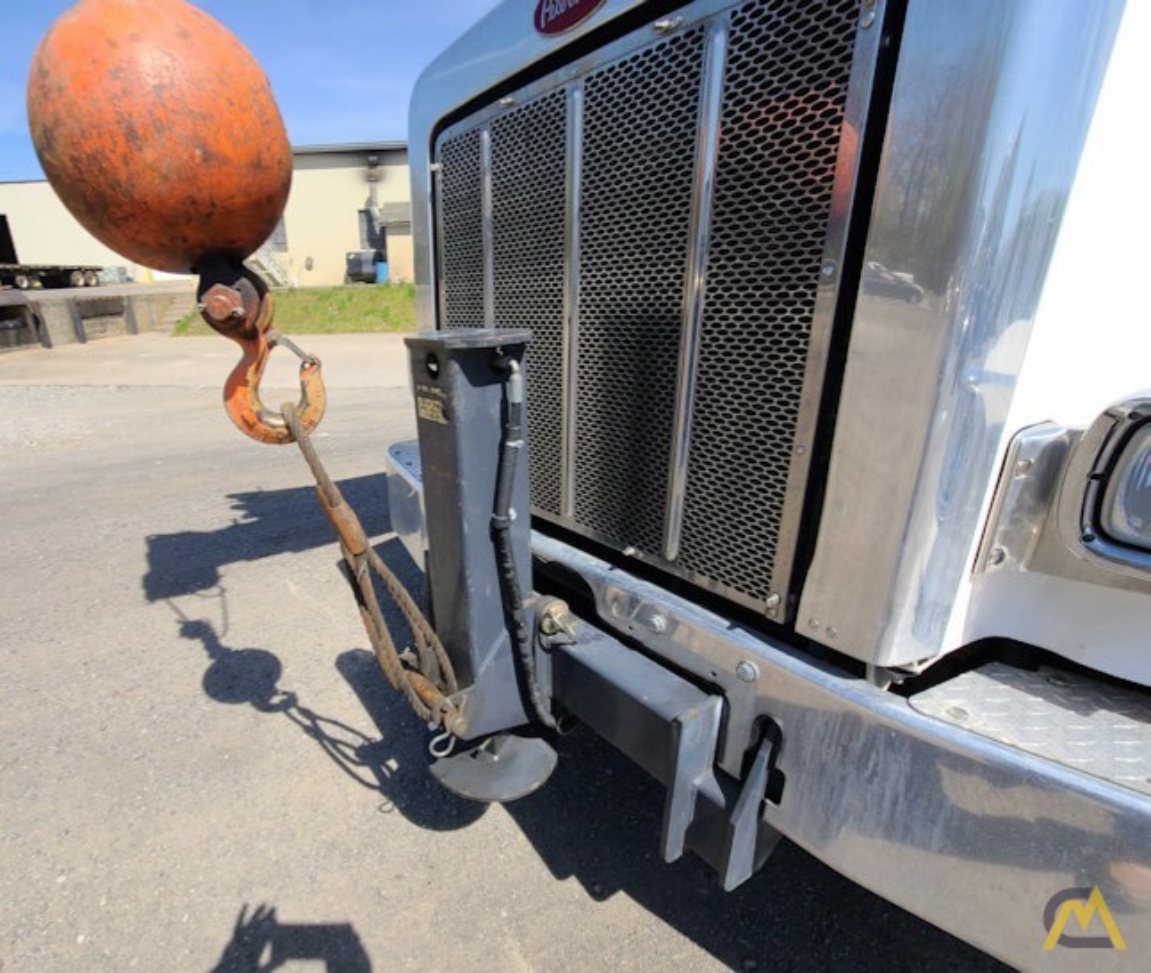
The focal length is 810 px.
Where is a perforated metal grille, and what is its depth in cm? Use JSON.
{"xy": [633, 284], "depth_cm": 151.1}
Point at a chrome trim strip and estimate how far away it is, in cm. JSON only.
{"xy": [695, 275], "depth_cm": 138.5}
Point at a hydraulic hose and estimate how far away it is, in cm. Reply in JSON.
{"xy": [503, 542], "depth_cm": 150.0}
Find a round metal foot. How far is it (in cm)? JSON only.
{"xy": [497, 768], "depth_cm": 167.2}
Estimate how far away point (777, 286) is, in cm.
128.0
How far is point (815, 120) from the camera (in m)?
1.19
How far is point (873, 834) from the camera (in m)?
1.20
